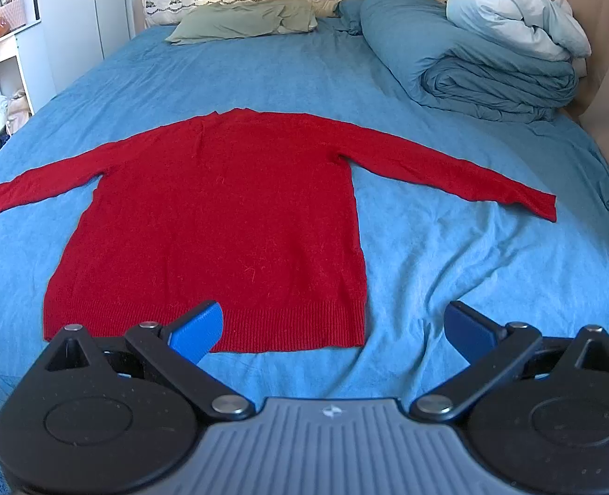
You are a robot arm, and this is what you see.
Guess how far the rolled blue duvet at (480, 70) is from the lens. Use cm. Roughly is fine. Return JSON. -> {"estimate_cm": 74}
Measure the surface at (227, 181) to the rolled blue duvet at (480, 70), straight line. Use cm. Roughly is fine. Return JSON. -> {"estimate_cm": 70}
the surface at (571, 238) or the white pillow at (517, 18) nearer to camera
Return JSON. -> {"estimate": "surface at (571, 238)"}
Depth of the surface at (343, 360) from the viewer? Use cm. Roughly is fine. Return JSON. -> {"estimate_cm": 35}
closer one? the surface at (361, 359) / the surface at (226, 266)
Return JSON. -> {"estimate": "surface at (361, 359)"}
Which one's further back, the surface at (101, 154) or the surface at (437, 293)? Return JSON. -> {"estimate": "surface at (101, 154)"}
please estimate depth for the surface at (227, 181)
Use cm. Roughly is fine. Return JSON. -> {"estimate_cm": 57}
